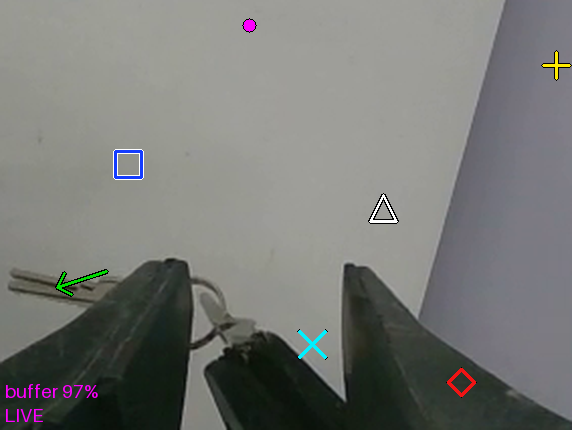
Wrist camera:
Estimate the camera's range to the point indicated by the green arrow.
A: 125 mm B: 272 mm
B
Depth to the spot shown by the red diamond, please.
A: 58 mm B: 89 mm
B
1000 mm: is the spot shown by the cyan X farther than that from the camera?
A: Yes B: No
B
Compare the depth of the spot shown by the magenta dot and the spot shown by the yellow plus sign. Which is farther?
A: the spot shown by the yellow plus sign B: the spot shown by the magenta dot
A
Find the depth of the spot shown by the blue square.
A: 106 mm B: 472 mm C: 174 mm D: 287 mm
D
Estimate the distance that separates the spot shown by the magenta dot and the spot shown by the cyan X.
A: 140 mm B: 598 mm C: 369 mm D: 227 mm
D
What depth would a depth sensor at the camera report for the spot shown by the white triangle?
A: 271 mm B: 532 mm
B
